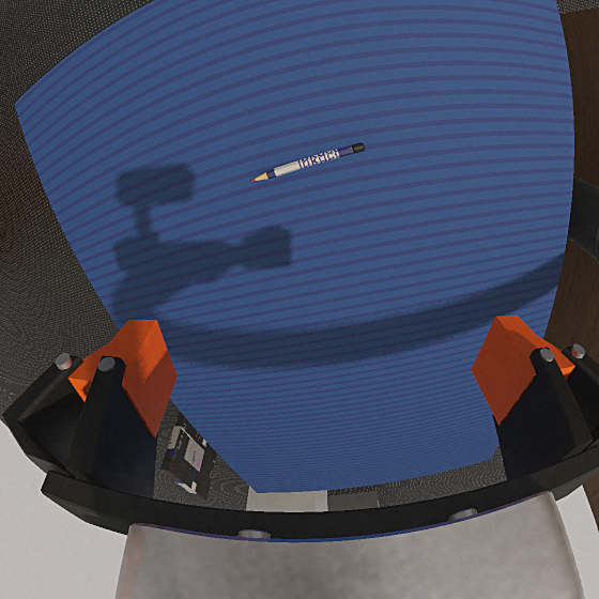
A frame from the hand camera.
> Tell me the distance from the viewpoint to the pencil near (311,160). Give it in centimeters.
24.1 centimetres.
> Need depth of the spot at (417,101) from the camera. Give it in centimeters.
21.1 centimetres.
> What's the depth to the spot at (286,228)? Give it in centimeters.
28.5 centimetres.
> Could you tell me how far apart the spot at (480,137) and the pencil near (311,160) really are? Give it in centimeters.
16.0 centimetres.
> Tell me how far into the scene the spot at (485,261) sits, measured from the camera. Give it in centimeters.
29.3 centimetres.
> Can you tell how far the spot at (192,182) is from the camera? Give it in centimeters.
26.1 centimetres.
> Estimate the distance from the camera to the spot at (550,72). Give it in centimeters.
16.9 centimetres.
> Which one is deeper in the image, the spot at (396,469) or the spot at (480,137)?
The spot at (396,469).
